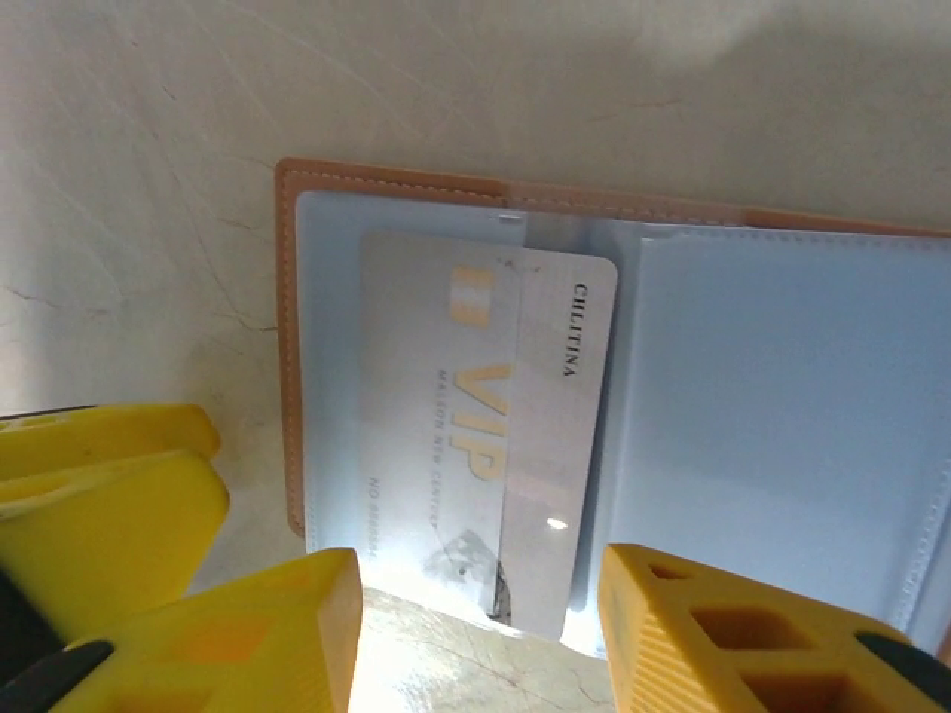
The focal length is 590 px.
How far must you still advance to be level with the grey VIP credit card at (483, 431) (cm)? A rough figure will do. 3 centimetres
